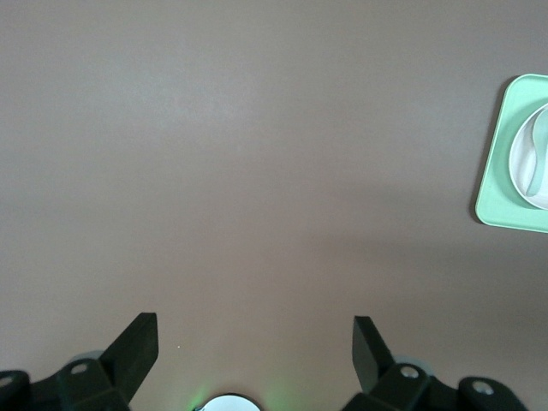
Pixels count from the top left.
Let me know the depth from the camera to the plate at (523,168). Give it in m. about 0.58 metres
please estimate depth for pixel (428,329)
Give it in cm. about 66 centimetres
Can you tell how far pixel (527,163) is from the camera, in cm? about 58 centimetres
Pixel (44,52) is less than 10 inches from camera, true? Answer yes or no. no
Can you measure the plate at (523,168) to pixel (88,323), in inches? about 35 inches
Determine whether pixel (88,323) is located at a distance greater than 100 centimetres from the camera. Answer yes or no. no
